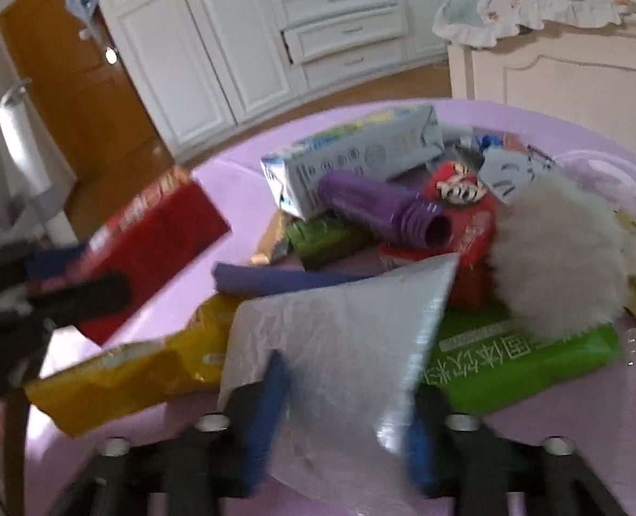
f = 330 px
Is the spot at (603, 290) in excess of 1.6 inches from the lens? Reply YES or NO. -> YES
Seen from the camera, which is farther off, the spot at (146, 228) or the spot at (349, 19)? -> The spot at (349, 19)
what depth is the spot at (467, 183) at
Use inches. -> 6.5 inches
Along the viewing direction, how far away is the spot at (82, 217), in inches? -> 76.2 inches
How far apart, point to point, are the spot at (349, 19) and the spot at (603, 290), in inches? -> 88.8 inches
How far from the camera would you say the spot at (551, 430) is, in inches? -> 4.1 inches
please estimate depth for the spot at (607, 390)
Use inches. -> 4.1 inches
